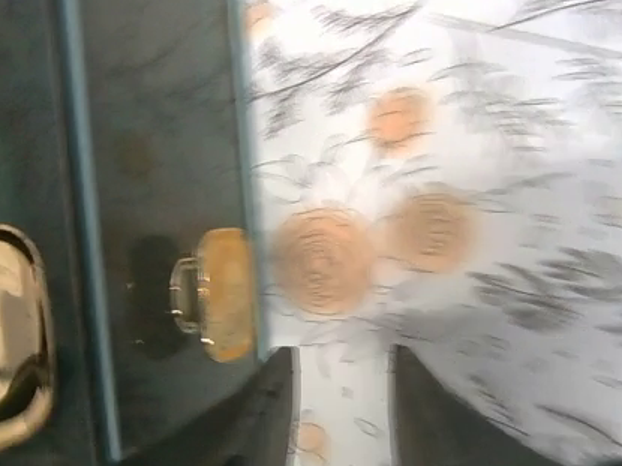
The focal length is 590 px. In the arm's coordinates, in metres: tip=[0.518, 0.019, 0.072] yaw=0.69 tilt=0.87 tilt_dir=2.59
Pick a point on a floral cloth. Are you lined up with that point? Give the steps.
Floral cloth: pixel (543, 132)
Where the gripper would land if it went straight down: (404, 331)
Gap right in the picture ≈ 0.044 m
Gap up in the picture ≈ 0.064 m
Picture right, in the arm's axes = (cos(yaw), sin(yaw)) = (cos(0.69), sin(0.69)) = (0.771, 0.637)
Picture up, in the arm's axes = (-sin(yaw), cos(yaw)) = (-0.637, 0.771)
Move = gap right × picture right + gap up × picture up = 0.044 × (0.771, 0.637) + 0.064 × (-0.637, 0.771) = (-0.007, 0.077) m
Target = tip + move = (0.518, 0.019) + (-0.007, 0.077) = (0.511, 0.096) m
Length of the move = √((-0.007)² + 0.077²) = 0.077 m
Lined up (within 0.02 m)? 0.077 ≥ 0.02, so no
